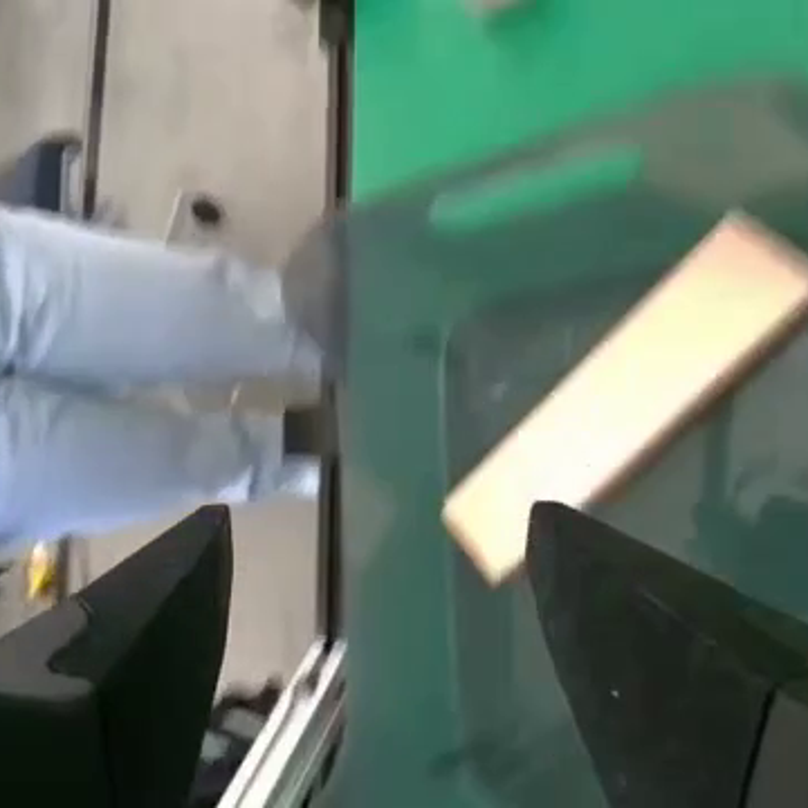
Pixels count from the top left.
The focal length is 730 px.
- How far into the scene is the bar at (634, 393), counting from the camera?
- 20.9 cm
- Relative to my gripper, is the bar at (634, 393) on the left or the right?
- Right
